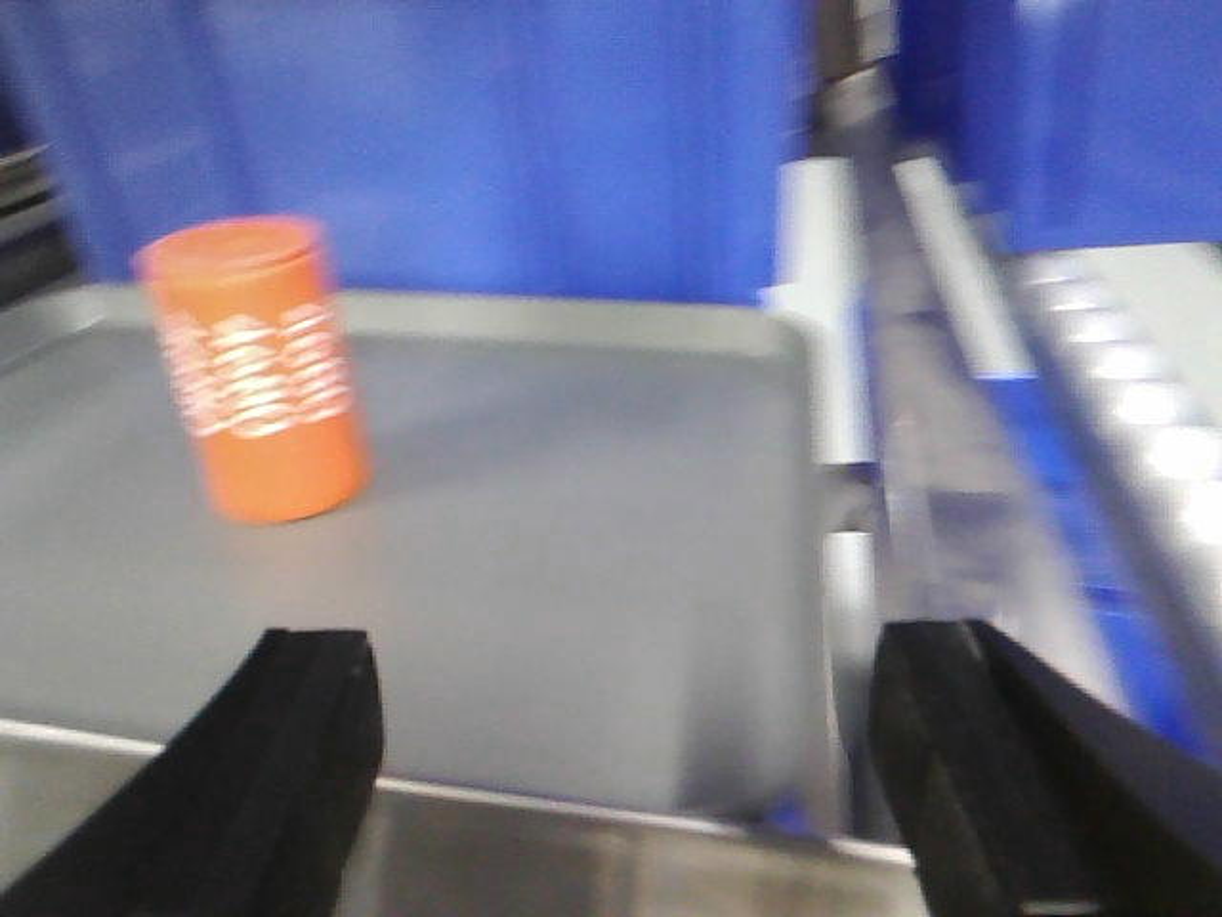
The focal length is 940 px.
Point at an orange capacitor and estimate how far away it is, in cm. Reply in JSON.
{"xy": [258, 369], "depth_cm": 26.6}
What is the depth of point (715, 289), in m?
0.41
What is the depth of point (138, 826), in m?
0.08
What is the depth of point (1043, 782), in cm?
8.4
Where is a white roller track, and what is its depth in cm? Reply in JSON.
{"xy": [1127, 423], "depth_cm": 34.2}
